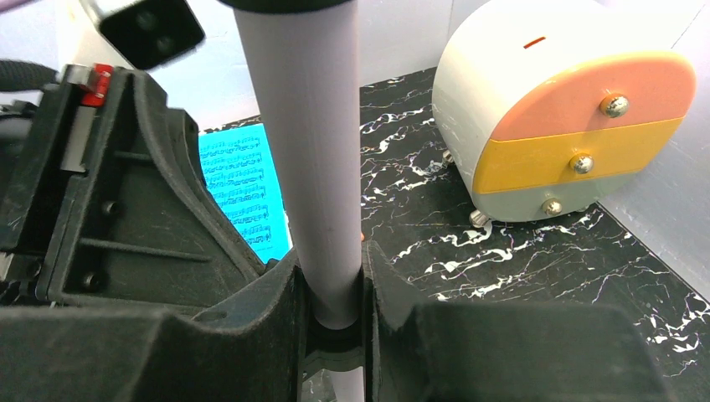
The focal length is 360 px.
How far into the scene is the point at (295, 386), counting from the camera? The camera is 10.3 cm from the point at (295, 386).
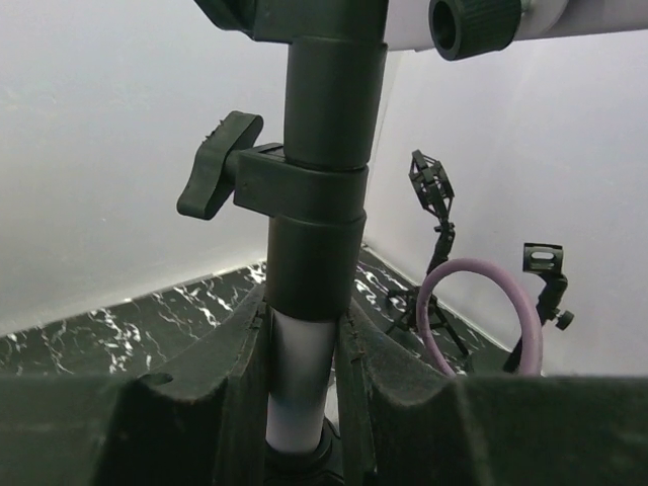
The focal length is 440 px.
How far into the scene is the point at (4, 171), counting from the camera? The camera is 48.3 cm from the point at (4, 171).
